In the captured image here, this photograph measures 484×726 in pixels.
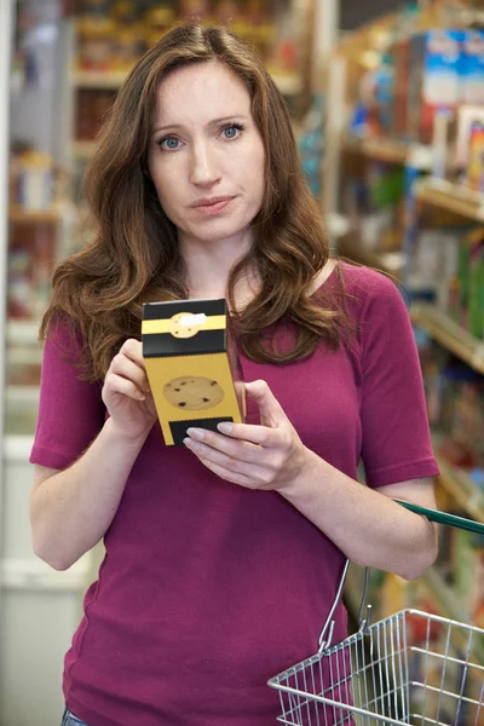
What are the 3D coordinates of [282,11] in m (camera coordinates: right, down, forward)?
(0.20, -1.74, 5.88)

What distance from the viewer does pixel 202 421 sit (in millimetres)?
1339

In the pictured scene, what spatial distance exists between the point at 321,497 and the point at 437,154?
2437 millimetres

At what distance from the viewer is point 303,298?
163 cm

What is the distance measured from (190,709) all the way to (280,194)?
70 cm

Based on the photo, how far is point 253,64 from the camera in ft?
5.44

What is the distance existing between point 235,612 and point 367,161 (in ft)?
16.1

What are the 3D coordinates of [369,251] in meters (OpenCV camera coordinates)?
(0.57, -0.50, 5.34)

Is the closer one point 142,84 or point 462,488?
point 142,84

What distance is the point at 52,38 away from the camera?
403cm

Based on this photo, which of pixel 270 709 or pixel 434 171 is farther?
pixel 434 171

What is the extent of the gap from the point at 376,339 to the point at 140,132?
428 millimetres

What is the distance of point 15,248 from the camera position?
3658mm

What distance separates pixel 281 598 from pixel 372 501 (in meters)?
0.17

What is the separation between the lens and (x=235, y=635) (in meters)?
1.54

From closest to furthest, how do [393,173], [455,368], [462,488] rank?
[462,488]
[455,368]
[393,173]

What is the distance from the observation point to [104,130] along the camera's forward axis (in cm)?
171

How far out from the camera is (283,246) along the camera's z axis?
167 cm

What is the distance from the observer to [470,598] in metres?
3.39

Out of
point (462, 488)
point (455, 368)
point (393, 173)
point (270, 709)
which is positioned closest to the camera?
point (270, 709)

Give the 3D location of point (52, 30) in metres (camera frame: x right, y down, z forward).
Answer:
(-0.64, -1.12, 4.01)

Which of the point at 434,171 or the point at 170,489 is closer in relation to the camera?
the point at 170,489

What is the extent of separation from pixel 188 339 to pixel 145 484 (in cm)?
39
